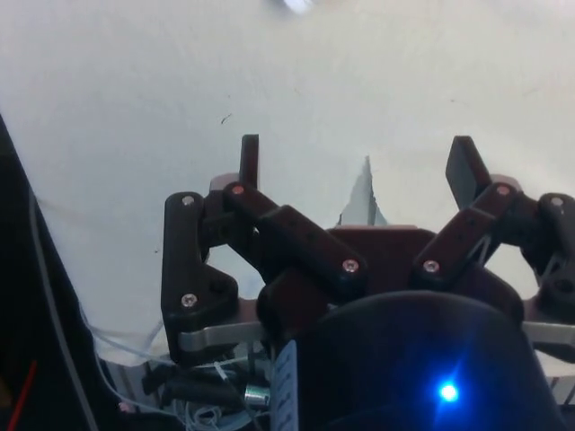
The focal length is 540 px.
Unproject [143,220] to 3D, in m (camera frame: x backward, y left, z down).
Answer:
(-0.645, 0.172, -0.006)

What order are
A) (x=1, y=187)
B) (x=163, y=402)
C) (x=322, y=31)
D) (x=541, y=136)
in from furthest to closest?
(x=1, y=187) → (x=163, y=402) → (x=541, y=136) → (x=322, y=31)

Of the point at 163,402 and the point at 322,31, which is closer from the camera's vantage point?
the point at 322,31

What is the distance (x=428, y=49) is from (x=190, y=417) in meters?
0.67

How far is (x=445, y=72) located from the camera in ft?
1.71

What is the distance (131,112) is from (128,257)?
0.689 ft

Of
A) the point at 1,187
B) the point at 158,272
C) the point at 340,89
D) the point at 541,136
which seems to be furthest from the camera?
the point at 1,187

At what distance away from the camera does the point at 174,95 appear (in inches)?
21.10

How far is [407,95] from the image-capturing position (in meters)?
0.54

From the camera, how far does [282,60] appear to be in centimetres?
51.2

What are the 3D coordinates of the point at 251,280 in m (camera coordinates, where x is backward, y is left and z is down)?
(-0.712, 0.050, 0.073)

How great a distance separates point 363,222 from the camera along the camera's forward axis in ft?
2.11

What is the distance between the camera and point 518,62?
51.4cm

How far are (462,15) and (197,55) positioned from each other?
0.788 ft

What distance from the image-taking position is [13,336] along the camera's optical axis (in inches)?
41.14

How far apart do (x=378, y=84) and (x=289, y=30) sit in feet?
0.33

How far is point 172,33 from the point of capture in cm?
49.5

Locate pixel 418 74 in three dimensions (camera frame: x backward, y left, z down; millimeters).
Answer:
(-521, -122, -144)

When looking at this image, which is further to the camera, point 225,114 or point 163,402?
point 163,402

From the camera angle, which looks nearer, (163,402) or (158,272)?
(158,272)

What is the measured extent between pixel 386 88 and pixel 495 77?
10.2 centimetres

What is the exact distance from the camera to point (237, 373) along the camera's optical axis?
32.32 inches

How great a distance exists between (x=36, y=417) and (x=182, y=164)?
0.68m
